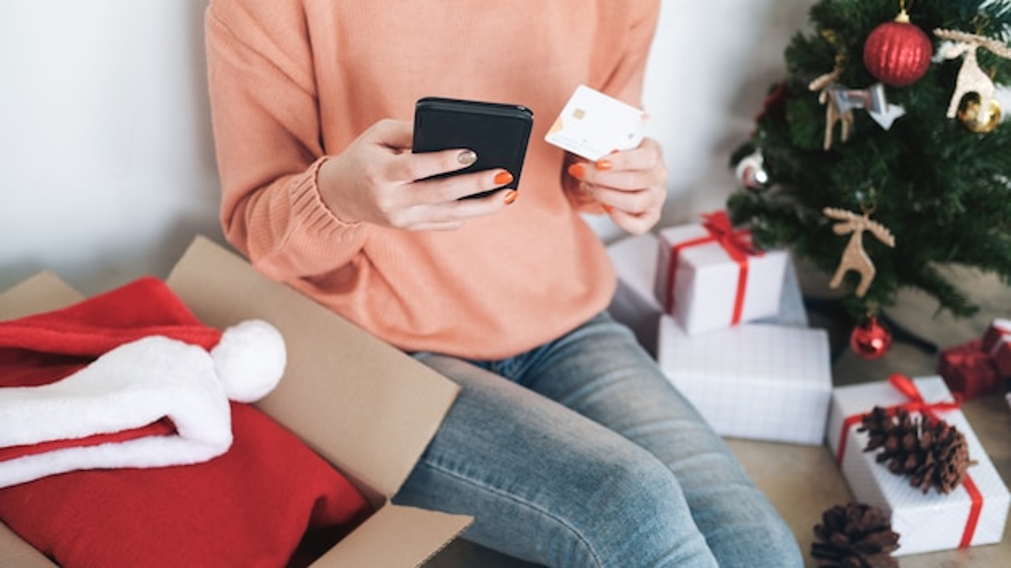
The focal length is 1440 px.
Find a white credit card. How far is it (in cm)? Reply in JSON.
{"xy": [596, 125], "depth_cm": 111.3}
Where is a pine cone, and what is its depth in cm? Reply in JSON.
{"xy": [918, 449], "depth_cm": 130.6}
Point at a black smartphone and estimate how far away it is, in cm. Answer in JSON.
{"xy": [475, 133], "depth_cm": 103.0}
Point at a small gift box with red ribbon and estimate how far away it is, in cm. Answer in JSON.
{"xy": [897, 491], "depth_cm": 131.0}
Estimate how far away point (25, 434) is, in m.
1.055
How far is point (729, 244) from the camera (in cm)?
147.0
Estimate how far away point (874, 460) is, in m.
1.345
